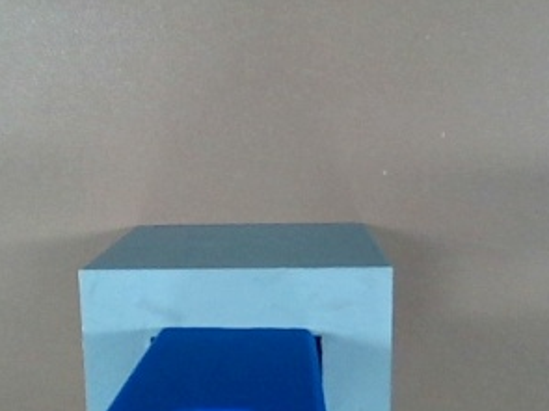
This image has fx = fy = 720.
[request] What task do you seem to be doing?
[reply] Possibly handling or inserting a blue block
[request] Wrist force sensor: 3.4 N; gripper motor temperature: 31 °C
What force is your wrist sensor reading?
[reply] My wrist force sensor reads 3.4 N.
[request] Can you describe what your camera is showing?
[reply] A pale blue-gray, box-like object sits at the bottom of the view, with a deep blue piece in front of it or sticking out of it. Both are cut off by the lower edge of the picture. Behind them is a plain brownish-gray surface with a few tiny light specks and soft shadows.
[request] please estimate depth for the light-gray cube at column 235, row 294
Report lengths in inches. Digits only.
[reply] 8
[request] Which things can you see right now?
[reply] I can see a pale blue-gray box-like object, a deep blue block-like piece and a plain brownish-gray surface.
